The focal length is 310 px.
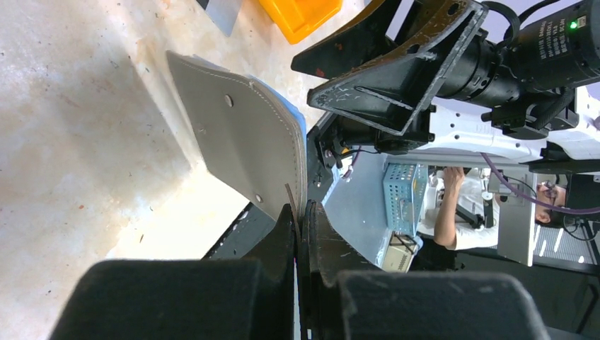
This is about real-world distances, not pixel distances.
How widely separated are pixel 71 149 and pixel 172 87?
89mm

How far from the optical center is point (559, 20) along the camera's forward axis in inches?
8.59

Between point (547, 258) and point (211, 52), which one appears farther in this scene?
point (547, 258)

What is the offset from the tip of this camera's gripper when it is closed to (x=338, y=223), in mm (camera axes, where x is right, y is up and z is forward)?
(64, -83, 437)

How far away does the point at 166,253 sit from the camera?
0.252 m

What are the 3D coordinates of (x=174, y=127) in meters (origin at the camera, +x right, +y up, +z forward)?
(-0.107, 0.035, 0.249)

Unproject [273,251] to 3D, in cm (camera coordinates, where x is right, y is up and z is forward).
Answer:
(-0.9, -2.3, 8.8)

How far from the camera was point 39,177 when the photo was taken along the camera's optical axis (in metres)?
0.171

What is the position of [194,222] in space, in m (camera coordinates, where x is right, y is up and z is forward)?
(-0.100, -0.048, 0.277)

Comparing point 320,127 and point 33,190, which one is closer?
point 33,190

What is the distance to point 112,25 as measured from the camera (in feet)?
0.658

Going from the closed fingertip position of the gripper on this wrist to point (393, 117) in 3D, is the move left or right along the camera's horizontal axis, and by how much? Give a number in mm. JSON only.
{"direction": "right", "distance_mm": 71}

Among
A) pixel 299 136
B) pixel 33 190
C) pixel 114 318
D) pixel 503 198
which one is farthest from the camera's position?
pixel 503 198

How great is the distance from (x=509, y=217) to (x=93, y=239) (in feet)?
3.746

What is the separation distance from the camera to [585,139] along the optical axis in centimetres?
38.1

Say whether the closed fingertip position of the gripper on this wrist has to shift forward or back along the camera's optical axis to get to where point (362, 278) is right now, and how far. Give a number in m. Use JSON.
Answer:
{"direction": "back", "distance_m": 0.116}

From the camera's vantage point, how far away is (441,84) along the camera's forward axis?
0.253 metres

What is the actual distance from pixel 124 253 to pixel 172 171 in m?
0.071

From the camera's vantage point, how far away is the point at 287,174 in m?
0.139

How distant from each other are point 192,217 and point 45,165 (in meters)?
0.120

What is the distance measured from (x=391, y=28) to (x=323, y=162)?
0.241 metres

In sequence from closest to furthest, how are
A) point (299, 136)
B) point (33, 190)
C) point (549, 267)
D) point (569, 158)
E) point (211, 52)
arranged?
point (299, 136)
point (33, 190)
point (211, 52)
point (569, 158)
point (549, 267)

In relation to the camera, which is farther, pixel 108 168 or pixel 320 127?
pixel 320 127

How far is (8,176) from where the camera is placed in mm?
160

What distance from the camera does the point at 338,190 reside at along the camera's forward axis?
57.4 centimetres

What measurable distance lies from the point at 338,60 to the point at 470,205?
1.240 meters

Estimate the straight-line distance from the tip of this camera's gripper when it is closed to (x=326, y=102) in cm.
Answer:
10.6
